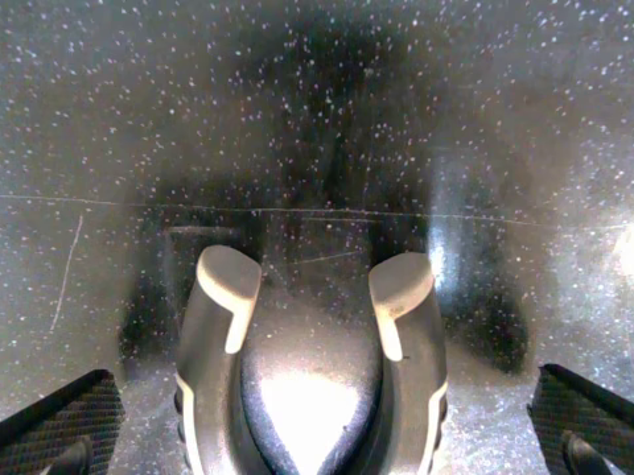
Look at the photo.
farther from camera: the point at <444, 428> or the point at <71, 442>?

the point at <444, 428>

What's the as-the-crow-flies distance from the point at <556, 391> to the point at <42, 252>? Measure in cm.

approximately 10.9 cm

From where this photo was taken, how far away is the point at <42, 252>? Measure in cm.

approximately 9.0 cm

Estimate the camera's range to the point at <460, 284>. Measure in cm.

approximately 9.5 cm

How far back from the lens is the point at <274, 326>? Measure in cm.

approximately 9.7 cm

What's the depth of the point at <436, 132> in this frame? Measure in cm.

approximately 8.3 cm

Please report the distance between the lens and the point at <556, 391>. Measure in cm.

approximately 8.4 cm

